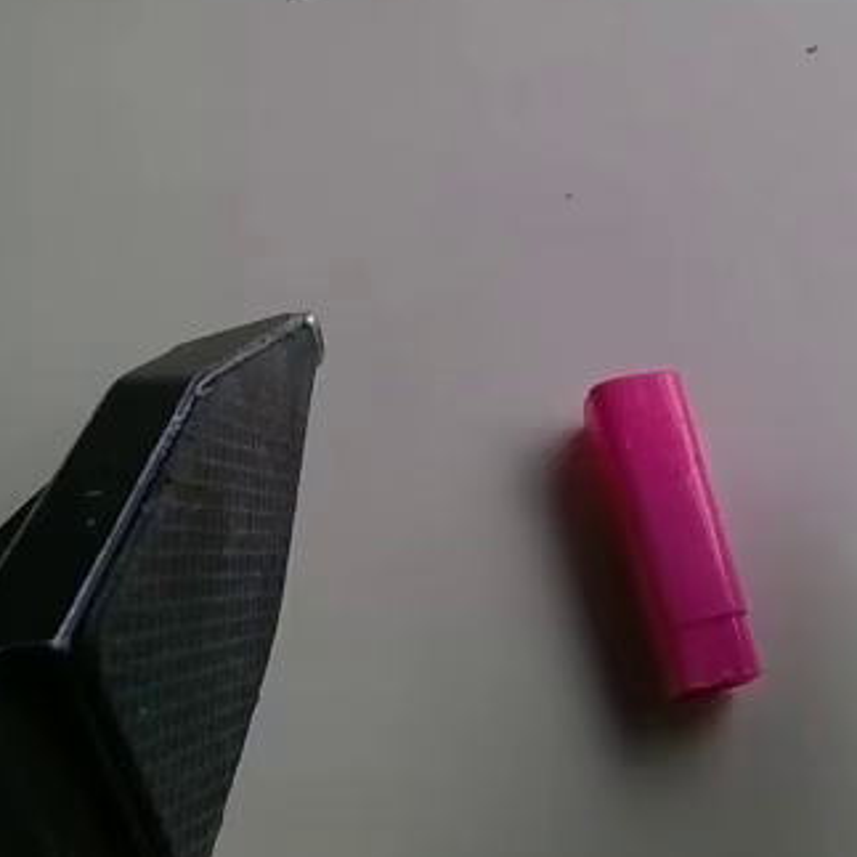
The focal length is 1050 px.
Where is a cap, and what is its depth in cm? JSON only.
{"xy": [672, 569], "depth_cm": 11.3}
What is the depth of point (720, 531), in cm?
11.5
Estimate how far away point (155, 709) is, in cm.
6.3
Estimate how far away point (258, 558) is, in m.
0.08
